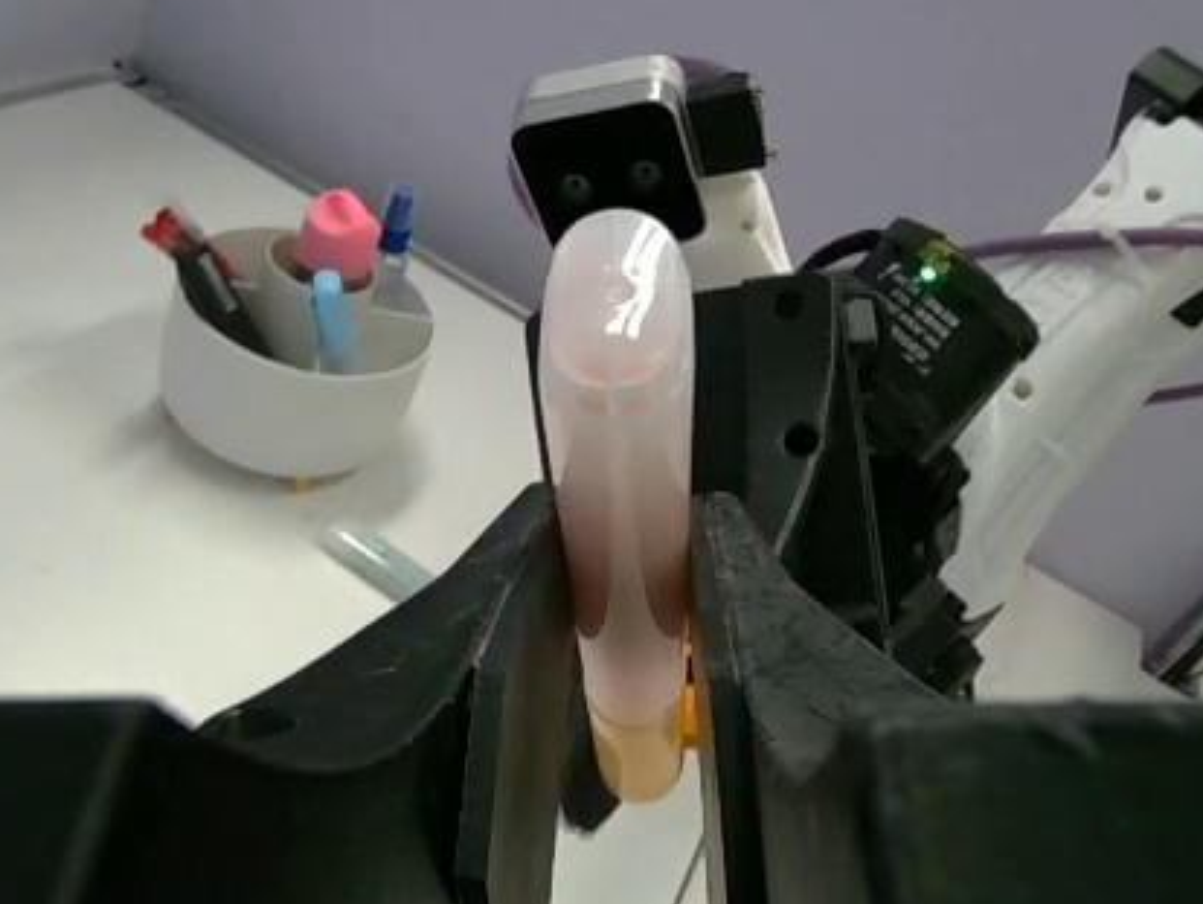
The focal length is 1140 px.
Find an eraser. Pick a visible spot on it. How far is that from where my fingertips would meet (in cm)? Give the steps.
Where the fingertips would meet: pixel (631, 509), depth ~ 14.9 cm
Eraser: pixel (335, 239), depth ~ 62.3 cm
Ahead = object depth - fingertip depth = 62.3 - 14.9 = 47.4 cm
Right of the fingertips ~ -18.1 cm
Down from the fingertips ~ -9.6 cm
Straight-line distance = sqrt(ahead**2 + right**2 + down**2) = sqrt(47.4**2 + (-18.1)**2 + (-9.6)**2) = 51.6 cm
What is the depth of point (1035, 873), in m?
0.031
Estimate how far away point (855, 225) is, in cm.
86.4
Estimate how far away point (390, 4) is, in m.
0.919
